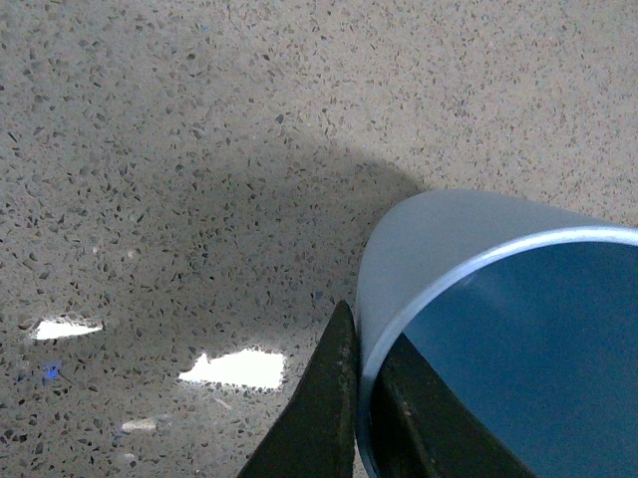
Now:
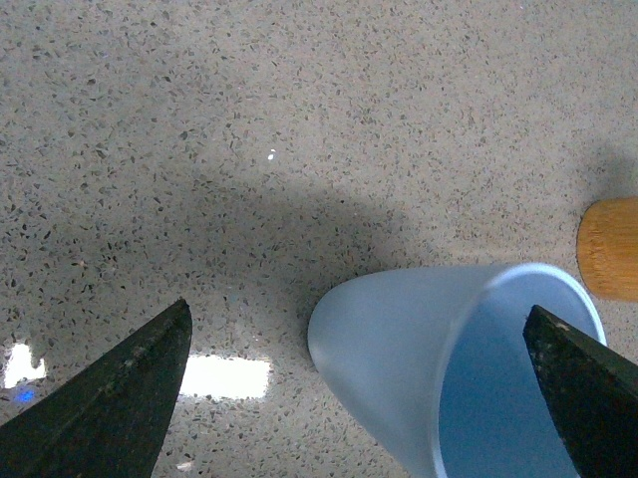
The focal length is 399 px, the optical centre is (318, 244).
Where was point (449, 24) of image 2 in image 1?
[547, 13]
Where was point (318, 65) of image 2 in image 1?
[415, 50]
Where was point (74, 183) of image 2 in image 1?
[169, 164]
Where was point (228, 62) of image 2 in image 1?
[327, 42]
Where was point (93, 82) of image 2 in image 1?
[193, 56]
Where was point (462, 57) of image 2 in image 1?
[557, 49]
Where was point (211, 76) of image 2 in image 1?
[310, 56]
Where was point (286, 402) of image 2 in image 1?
hidden
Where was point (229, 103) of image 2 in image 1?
[326, 86]
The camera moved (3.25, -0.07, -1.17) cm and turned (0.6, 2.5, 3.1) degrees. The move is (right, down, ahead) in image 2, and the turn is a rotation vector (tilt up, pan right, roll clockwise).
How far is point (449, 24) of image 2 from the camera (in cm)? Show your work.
Match in image 1: (547, 13)
Lens distortion: small
With the camera's turn undone = (547, 13) rotated by (-0.6, -2.5, -3.1) degrees = (511, 13)
Disparity in x = 511 − 449 = 62 px
Pixels from centre = 511 − 318 = 193 px
Depth = (focal length × move right − pixels from centre × move ahead) / disparity = (399 × 3.25 − 193 × (-1.17)) / 62 = (1296.75 − (-225.81)) / 62 = 1522.56 / 62 = 24.6 cm
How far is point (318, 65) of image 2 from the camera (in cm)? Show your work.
Match in image 1: (415, 50)
Lens distortion: small
With the camera's turn undone = (415, 50) rotated by (-0.6, -2.5, -3.1) degrees = (386, 52)
Disparity in x = 386 − 318 = 68 px
Pixels from centre = 386 − 318 = 68 px
Depth = (focal length × move right − pixels from centre × move ahead) / disparity = (399 × 3.25 − 68 × (-1.17)) / 68 = (1296.75 − (-79.56)) / 68 = 1376.31 / 68 = 20.2 cm
